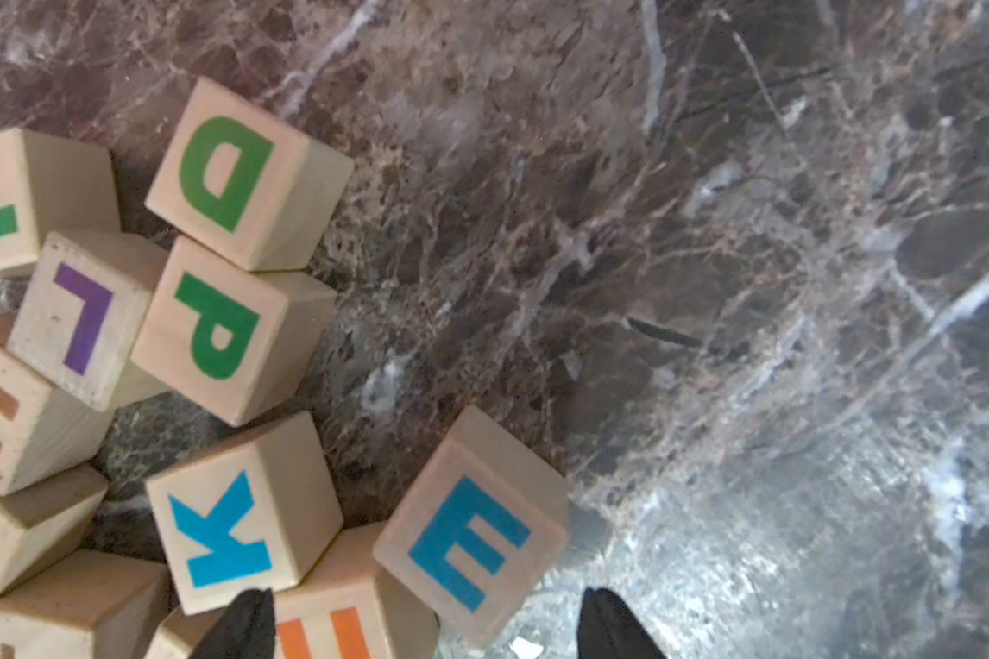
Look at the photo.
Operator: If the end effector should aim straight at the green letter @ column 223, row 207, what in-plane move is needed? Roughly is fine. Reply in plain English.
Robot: 2 inches left and 2 inches up, roughly.
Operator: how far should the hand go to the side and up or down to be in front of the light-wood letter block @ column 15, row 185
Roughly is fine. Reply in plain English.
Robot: Move 4 inches left and 2 inches up to align with the light-wood letter block @ column 15, row 185.
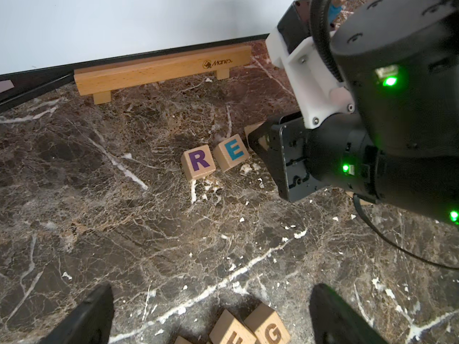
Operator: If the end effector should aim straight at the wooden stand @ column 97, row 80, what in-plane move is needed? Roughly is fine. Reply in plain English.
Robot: 4 inches left and 2 inches up, roughly.
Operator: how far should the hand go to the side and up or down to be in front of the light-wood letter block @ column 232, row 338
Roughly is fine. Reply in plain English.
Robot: Move 1 inch right and 6 inches down to align with the light-wood letter block @ column 232, row 338.
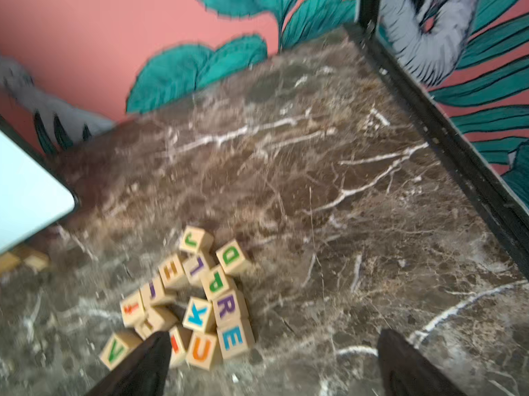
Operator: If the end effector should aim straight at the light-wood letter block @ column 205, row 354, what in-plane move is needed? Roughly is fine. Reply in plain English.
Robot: 3 inches left and 6 inches down, roughly.
